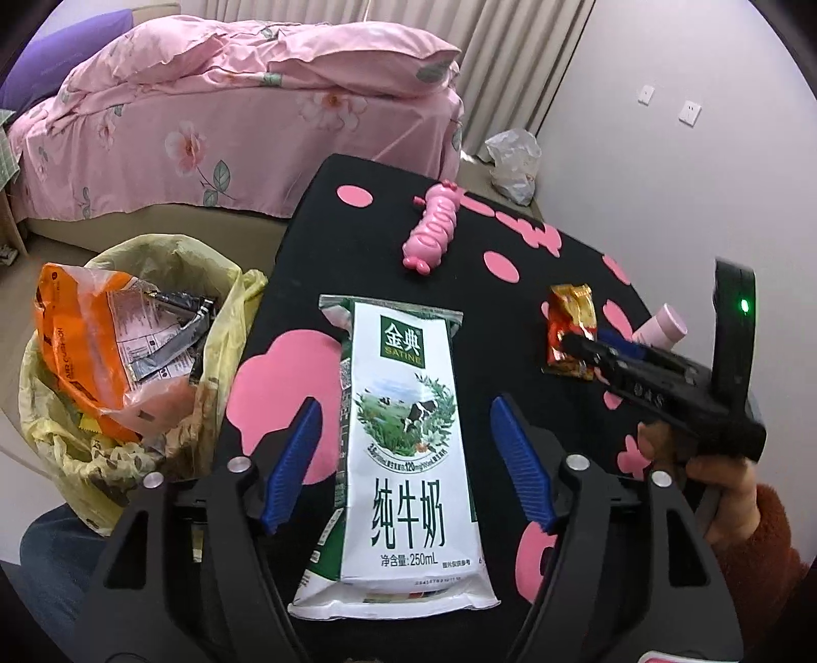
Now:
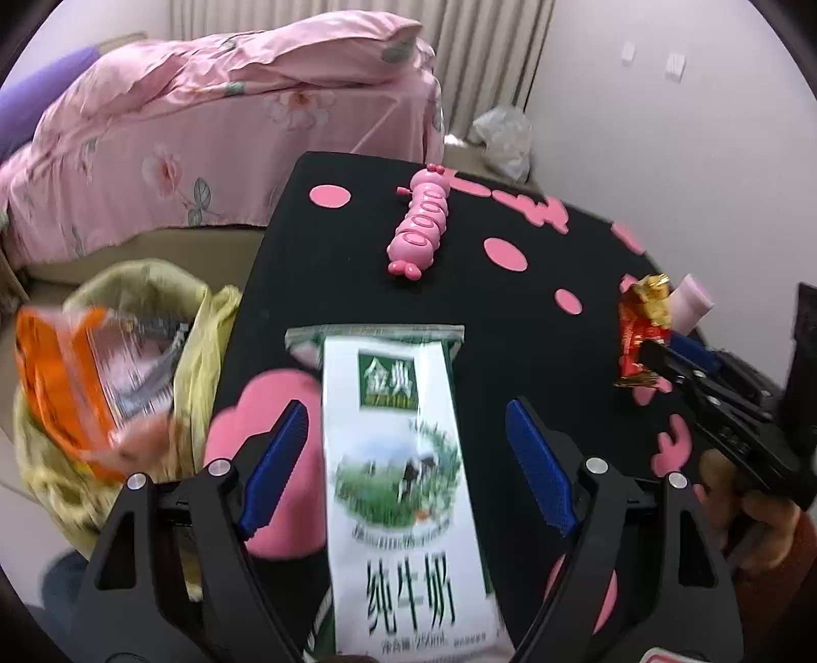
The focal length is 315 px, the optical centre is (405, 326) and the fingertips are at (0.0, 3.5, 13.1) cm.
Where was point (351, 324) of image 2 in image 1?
[372, 298]
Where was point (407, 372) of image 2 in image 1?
[417, 338]
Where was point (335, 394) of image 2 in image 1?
[361, 342]
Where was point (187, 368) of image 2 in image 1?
[216, 338]
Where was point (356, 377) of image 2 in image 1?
[378, 332]
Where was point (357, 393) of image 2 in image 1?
[378, 344]
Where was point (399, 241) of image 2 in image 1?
[414, 241]
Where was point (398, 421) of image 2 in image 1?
[408, 371]
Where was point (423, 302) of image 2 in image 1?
[429, 293]
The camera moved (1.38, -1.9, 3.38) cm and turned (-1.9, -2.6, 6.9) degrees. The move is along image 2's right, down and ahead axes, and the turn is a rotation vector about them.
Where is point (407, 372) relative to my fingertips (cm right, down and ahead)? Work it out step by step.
Match in image 1: (417, 338)
Lens distortion: small
Without the rotation = (417, 338) rotated by (1.9, 2.6, -6.9) degrees = (432, 325)
Disparity in y = 325 - 372 = -47 px
Pixels from centre = 325 - 326 = -1 px
Depth = (focal length * move down - pixels from centre * move ahead) / disparity = (315 * (-1.9) - (-1) * 3.38) / (-47) = (-598.5 - (-3.38)) / (-47) = -595.12 / (-47) = 12.7 cm
Right of the camera = (x - centre x) * depth / focal length = (407 - 405) * 12.7 / 315 = 0.1 cm
Down from the camera = (y - centre y) * depth / focal length = (372 - 326) * 12.7 / 315 = 1.9 cm
From the fingertips = (right, down, depth) - fingertips = (0.1, 1.9, 12.7) - (0.0, 3.5, 13.1) = (0.1, -1.6, -0.4) cm
Would the fingertips close on that exact spot? maybe
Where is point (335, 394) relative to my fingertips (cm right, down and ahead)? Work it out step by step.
Match in image 1: (361, 342)
Lens distortion: small
Without the rotation = (361, 342) rotated by (1.9, 2.6, -6.9) degrees = (377, 336)
Disparity in y = 336 - 394 = -58 px
Pixels from centre = 336 - 326 = 10 px
Depth = (focal length * move down - pixels from centre * move ahead) / disparity = (315 * (-1.9) - 10 * 3.38) / (-58) = (-598.5 - 33.8) / (-58) = -632.3 / (-58) = 10.9 cm
Right of the camera ~ -2.5 cm
Down from the camera ~ 2.5 cm
From the fingertips = (right, down, depth) - fingertips = (-2.5, 2.5, 10.9) - (0.0, 3.5, 13.1) = (-2.5, -1.0, -2.2) cm
Would the fingertips close on that exact spot? maybe
